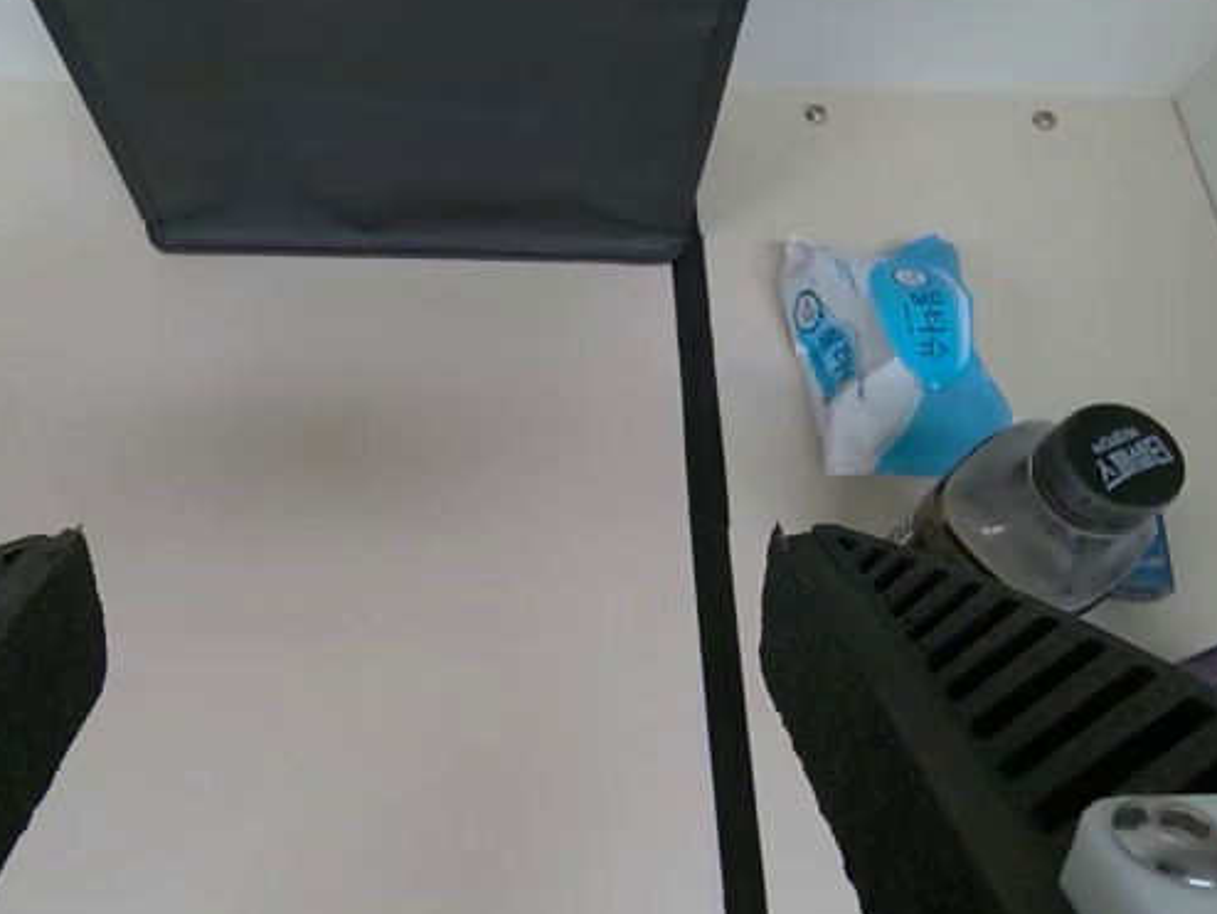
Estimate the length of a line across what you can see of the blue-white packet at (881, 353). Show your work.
Real size: about 7.9 cm
Edges: (804, 373), (971, 331)
Apparent size = sqrt((971 - 804)^2 + (373 - 331)^2) = 172 px
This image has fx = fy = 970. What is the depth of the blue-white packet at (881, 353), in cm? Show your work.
Distance from the camera = focal length * real size / apparent size = 970 * 7.9 / 172 = 44.6 cm
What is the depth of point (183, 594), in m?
0.455
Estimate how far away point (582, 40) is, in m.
0.416
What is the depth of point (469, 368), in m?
0.509
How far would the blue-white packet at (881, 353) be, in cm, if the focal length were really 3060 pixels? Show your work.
Distance from the camera = focal length * real size / apparent size = 3060 * 7.9 / 172 = 140.5 cm
